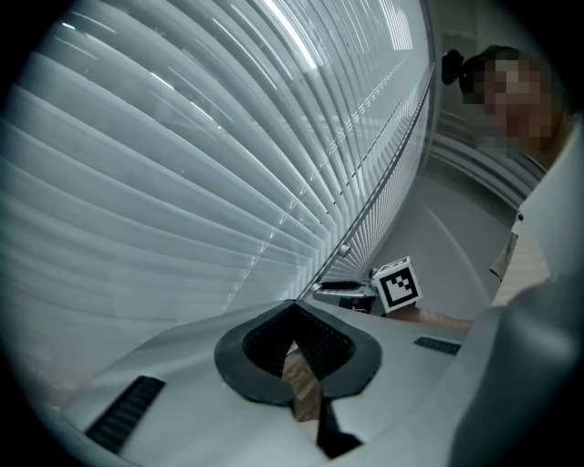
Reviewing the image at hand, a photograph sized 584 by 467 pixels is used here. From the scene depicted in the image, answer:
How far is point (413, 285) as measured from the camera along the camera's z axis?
168 mm

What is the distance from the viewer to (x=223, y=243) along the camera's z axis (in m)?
0.149

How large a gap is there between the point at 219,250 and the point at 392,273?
0.250m

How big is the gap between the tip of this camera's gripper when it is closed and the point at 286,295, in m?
0.223

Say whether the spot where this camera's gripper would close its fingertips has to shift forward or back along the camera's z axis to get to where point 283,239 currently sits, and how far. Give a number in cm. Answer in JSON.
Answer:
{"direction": "forward", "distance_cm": 11.0}

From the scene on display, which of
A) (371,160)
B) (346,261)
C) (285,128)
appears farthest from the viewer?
(346,261)

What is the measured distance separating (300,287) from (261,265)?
0.137 meters

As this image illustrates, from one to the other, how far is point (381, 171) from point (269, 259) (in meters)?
0.324

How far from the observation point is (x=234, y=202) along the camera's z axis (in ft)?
0.447

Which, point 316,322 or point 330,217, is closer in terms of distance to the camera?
point 316,322

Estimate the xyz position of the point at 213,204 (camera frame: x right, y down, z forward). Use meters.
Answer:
(-0.076, -0.028, 0.122)

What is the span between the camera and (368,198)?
290mm

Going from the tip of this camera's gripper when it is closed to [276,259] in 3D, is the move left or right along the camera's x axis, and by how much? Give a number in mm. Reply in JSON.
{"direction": "left", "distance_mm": 36}

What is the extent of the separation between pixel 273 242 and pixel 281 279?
108 mm

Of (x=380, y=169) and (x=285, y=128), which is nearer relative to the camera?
(x=285, y=128)

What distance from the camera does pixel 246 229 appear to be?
0.164 meters

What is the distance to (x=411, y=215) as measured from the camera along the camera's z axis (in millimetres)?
1229

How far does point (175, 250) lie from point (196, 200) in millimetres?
57

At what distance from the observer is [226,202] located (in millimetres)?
130

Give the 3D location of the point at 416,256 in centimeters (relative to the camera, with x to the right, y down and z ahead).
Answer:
(132.2, 24.6, 116.5)

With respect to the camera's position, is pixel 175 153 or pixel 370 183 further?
pixel 370 183

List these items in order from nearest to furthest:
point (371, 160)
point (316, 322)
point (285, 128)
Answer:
point (316, 322) < point (285, 128) < point (371, 160)

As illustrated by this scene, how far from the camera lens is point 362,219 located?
0.993 ft

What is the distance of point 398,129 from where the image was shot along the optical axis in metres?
0.259

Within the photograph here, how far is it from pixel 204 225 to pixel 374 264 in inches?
62.58

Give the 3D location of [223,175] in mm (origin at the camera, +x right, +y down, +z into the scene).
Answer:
(-65, -55, 116)

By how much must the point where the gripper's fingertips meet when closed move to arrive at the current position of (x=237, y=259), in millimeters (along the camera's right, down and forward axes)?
(-81, -19, 66)
